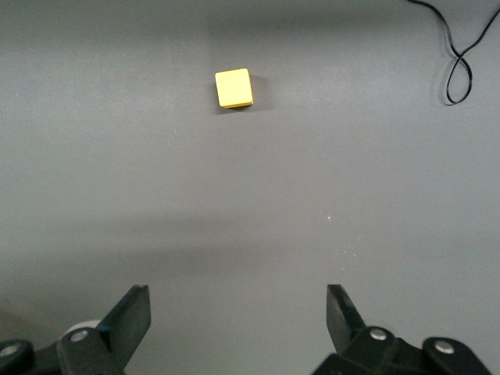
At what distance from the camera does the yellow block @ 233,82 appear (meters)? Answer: The camera is 0.453 m from the yellow block @ 233,82.
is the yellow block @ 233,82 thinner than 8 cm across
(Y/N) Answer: Y
